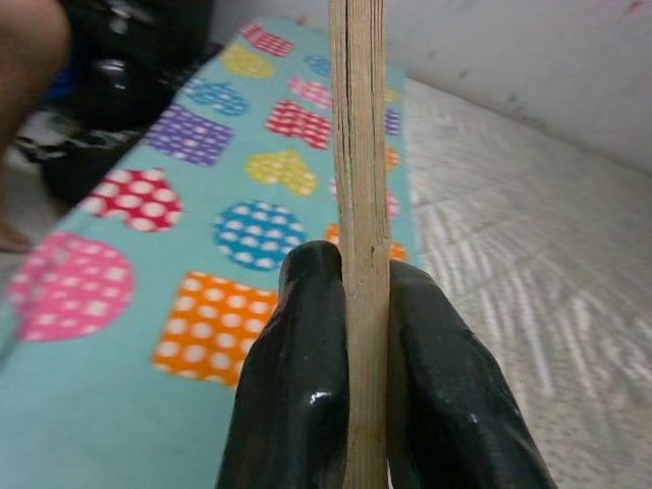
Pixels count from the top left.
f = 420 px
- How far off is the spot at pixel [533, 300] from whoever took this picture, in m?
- 0.690 m.
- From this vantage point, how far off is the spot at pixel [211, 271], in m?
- 0.511 m.
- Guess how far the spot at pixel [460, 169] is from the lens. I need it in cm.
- 94.6 cm.
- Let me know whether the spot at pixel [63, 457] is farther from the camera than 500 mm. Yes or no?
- No.
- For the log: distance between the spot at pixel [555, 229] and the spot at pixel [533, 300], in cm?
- 28.0 cm.
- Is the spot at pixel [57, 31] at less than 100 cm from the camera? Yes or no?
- Yes.
